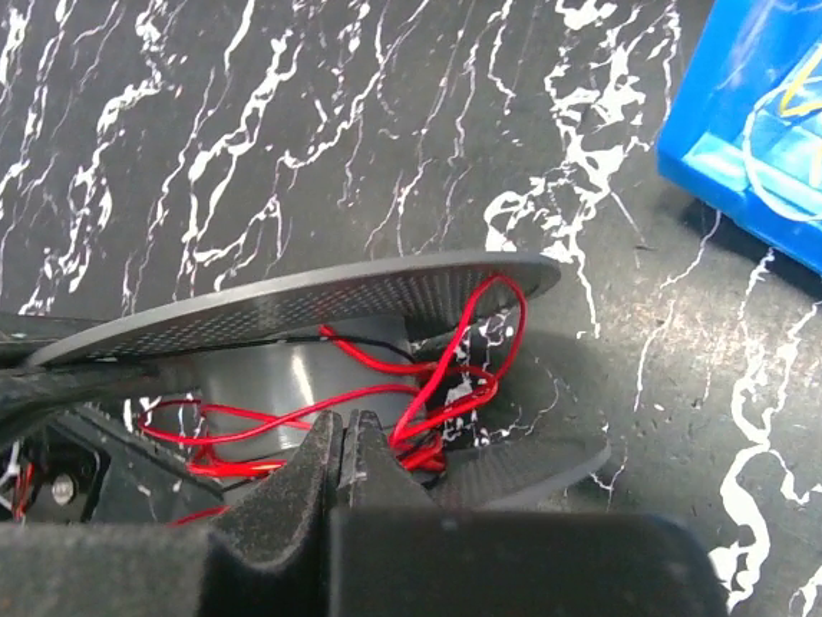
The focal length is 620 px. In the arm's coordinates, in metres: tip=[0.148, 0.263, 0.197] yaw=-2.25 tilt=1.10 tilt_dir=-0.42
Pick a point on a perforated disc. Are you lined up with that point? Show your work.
Perforated disc: pixel (314, 309)
Going straight down, the gripper lands at: (520, 439)
Gap right in the image ~ -0.018 m
Gap up in the image ~ 0.034 m
Image right, in the arm's axes = (cos(yaw), sin(yaw)) = (cos(-2.25), sin(-2.25)) = (-0.628, -0.778)
Image up, in the arm's axes = (-sin(yaw), cos(yaw)) = (0.778, -0.628)
Move = gap right * image right + gap up * image up = -0.018 * (-0.628, -0.778) + 0.034 * (0.778, -0.628) = (0.038, -0.007) m
Goal = tip + move = (0.148, 0.263) + (0.038, -0.007) = (0.186, 0.256) m
Length of the move = sqrt(0.038**2 + (-0.007)**2) = 0.039 m
Lined up (within 0.02 m)? 0.039 >= 0.02, so no
